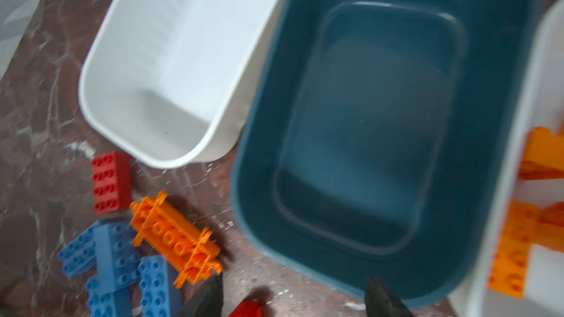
In the frame, which way do you look from the orange lego located at (556, 157) to find the glossy studded orange brick located at (506, 278): down or up?
Answer: down
From the orange lego located at (556, 157) to the small red plastic brick located at (112, 173): what is the 3D move in camera-relative left/right, up/down and forward/back? Measure in cm. Use signs: + is left and up and forward.
Answer: +36.8, -1.7, +11.9
To get to the small red plastic brick located at (112, 173), which way along the depth axis does the glossy studded orange brick located at (506, 278) move, closer to the camera or farther from it?
Answer: farther
So in this frame, is the glossy studded orange brick located at (506, 278) off to the right or the left of the gripper?
Answer: right
